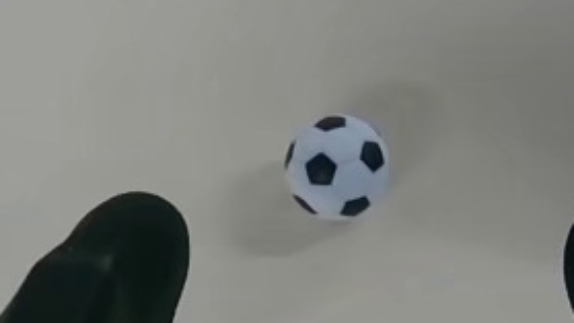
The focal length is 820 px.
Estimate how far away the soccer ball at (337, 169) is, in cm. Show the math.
Physical size ≈ 2.4 cm
Edge pixels: (337, 116), (337, 219)
Apparent size = 219 − 116 = 103 px
Distance = focal length × physical size / apparent size = 820 × 2.4 / 103 = 19.1 cm
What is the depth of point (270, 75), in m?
0.214
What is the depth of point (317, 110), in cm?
20.8
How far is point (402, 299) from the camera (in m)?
0.187
